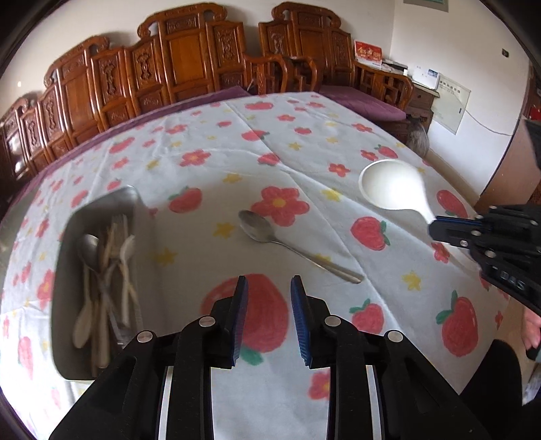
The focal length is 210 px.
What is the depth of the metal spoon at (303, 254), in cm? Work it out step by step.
Real size ≈ 13.7 cm
Edge pixels: (238, 216), (348, 281)
Apparent size = sqrt((348 - 238)^2 + (281 - 216)^2) = 128 px
Distance from the camera = focal length * real size / apparent size = 210 * 13.7 / 128 = 22.5 cm
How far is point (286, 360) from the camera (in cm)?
14.5
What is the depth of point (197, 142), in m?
0.359
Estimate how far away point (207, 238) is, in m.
0.221
